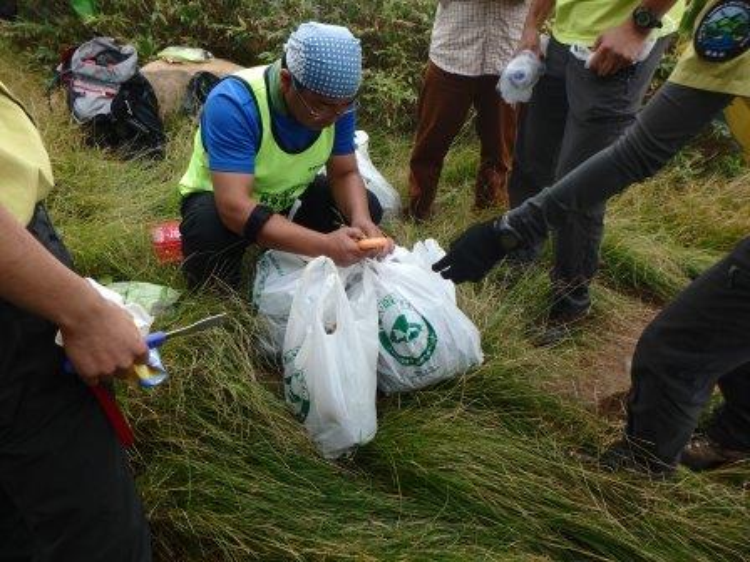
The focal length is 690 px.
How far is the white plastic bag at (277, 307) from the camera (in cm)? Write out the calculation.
Edge pixels: (296, 255), (265, 352)
Physical size: about 32.3 cm
Apparent size = sqrt((296 - 265)^2 + (352 - 255)^2) = 102 px
Distance from the camera = focal length * physical size / apparent size = 690 * 32.3 / 102 = 218.5 cm
